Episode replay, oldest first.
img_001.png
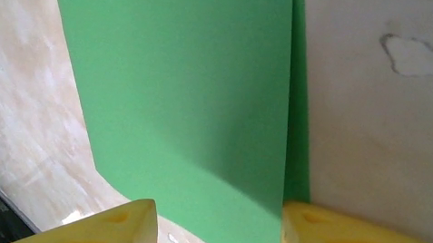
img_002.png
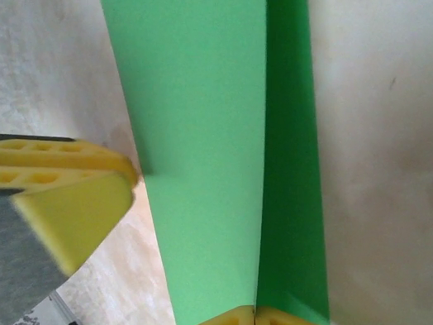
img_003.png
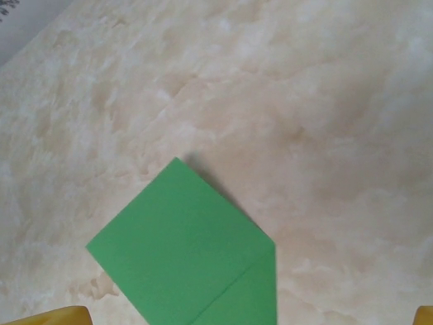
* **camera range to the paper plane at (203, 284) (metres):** 0.214
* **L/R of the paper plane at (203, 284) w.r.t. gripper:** left
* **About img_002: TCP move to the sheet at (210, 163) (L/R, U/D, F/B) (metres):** left by 0.015, up by 0.035 and forward by 0.038
